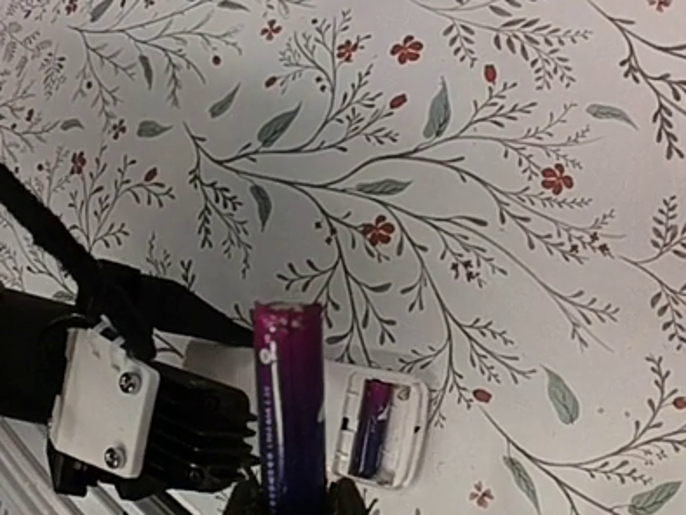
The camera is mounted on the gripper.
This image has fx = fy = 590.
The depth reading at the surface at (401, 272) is 27.9 cm.
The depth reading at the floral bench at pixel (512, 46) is 26.9 cm.
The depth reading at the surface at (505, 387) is 24.9 cm.
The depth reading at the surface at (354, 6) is 31.4 cm.
